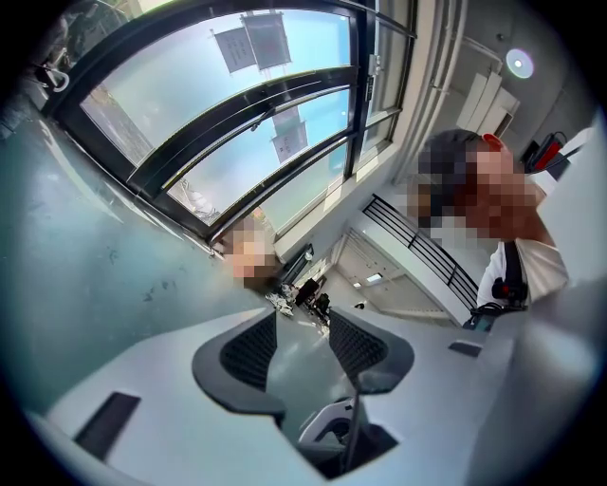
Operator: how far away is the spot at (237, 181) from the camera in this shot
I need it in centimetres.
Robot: 116.1 cm
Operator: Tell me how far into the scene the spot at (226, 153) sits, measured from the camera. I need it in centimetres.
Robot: 91.4 cm
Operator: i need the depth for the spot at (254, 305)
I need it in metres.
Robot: 1.232 m
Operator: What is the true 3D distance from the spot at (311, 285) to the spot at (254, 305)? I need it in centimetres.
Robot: 343.8 cm
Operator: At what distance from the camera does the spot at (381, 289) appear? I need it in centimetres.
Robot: 521.1 cm
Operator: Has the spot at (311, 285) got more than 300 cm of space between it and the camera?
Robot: Yes
